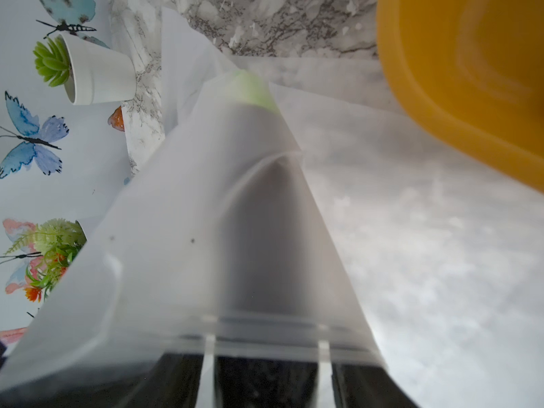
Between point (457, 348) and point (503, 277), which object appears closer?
point (503, 277)

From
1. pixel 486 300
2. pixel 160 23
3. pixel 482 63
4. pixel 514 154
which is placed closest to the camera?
pixel 514 154

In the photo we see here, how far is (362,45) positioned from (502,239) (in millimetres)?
136

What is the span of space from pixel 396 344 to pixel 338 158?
0.472 ft

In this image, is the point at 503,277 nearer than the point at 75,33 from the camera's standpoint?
Yes

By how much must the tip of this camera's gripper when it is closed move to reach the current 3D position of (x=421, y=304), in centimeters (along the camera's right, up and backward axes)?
(11.0, -1.6, -7.3)

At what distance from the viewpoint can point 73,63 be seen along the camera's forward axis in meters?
0.294

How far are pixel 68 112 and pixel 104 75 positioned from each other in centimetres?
17.8

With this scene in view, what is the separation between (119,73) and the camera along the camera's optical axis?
34.6cm

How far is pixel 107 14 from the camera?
1.267 feet

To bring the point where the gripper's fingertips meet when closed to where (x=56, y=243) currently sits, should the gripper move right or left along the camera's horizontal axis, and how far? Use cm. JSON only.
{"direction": "left", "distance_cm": 34.8}

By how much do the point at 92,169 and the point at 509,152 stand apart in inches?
24.35

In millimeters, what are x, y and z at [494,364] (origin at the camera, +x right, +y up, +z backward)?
(137, -93, -149)

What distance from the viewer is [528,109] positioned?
11.7cm

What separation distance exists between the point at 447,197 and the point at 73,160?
606mm

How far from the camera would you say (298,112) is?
0.195m

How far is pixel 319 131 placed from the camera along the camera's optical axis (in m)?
0.187

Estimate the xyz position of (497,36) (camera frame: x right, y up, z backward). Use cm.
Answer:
(11.1, 7.7, -11.9)

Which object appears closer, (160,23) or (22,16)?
(160,23)

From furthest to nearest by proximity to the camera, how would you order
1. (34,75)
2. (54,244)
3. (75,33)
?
(75,33)
(34,75)
(54,244)

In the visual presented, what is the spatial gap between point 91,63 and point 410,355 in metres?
0.487

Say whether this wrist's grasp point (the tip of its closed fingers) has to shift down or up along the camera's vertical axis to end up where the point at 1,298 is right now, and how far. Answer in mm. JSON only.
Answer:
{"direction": "down", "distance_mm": 121}

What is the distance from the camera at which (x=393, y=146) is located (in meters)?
0.157

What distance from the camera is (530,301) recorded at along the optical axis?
13.3 centimetres

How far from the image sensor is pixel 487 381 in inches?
6.04

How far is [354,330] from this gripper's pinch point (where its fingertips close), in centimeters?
13.8

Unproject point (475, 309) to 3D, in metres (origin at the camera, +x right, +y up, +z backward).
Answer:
(0.126, -0.061, -0.149)
